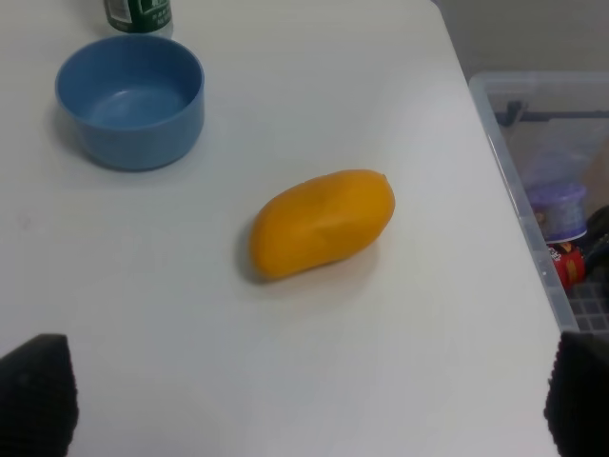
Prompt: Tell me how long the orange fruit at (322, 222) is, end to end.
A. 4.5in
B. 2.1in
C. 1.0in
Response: A

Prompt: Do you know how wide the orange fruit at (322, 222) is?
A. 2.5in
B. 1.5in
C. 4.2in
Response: A

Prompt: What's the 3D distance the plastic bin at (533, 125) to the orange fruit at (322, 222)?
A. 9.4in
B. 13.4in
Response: B

